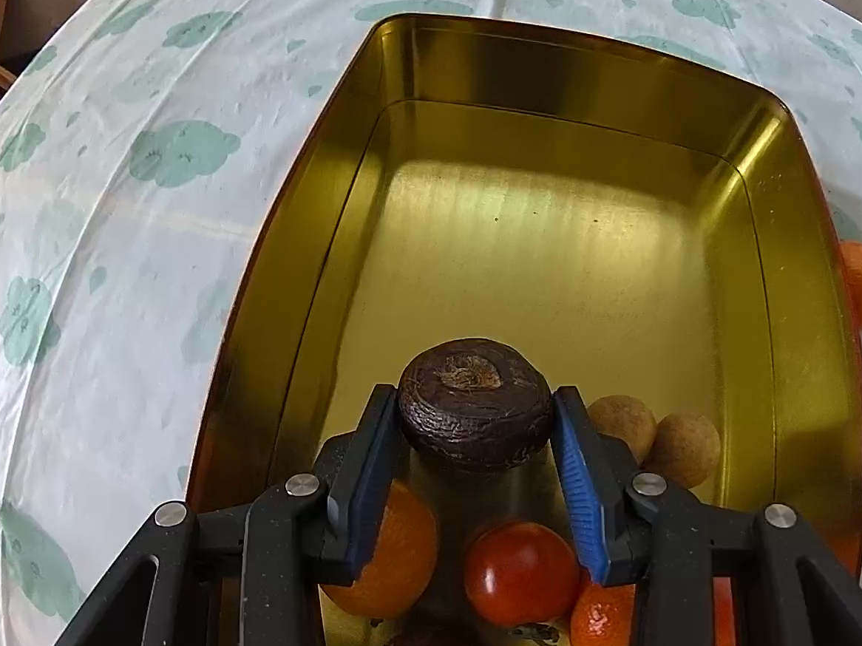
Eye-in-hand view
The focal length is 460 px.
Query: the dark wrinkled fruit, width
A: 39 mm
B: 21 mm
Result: A
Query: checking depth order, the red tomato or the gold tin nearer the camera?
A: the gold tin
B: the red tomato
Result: B
